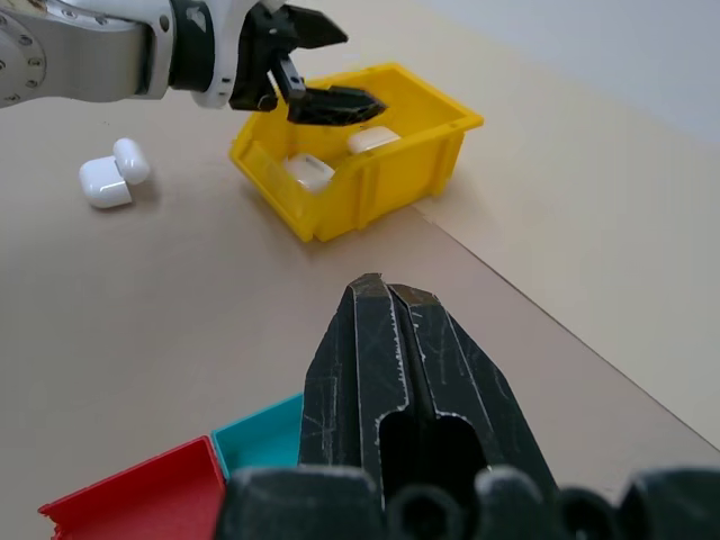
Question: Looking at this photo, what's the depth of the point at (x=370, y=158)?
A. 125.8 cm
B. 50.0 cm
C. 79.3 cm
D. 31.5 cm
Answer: D. 31.5 cm

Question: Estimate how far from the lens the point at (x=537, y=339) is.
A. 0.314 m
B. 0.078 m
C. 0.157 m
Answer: A. 0.314 m

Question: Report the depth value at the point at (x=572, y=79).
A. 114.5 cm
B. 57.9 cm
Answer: B. 57.9 cm

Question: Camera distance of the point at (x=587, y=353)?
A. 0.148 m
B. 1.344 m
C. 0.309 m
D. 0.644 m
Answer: C. 0.309 m

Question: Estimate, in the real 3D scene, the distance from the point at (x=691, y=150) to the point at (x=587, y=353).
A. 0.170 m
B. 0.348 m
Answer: B. 0.348 m

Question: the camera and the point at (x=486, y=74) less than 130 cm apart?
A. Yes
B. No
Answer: A. Yes

